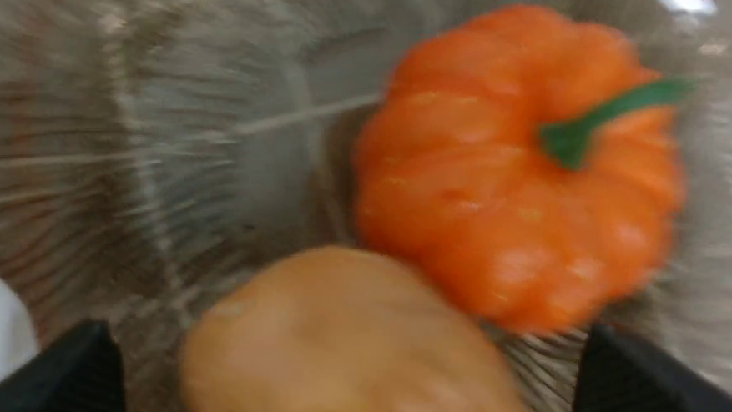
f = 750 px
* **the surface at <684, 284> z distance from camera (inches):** 12
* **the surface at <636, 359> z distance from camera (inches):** 4
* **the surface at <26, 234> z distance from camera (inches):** 8
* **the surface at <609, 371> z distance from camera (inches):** 4
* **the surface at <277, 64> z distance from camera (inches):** 10
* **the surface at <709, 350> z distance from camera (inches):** 11
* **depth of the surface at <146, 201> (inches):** 9
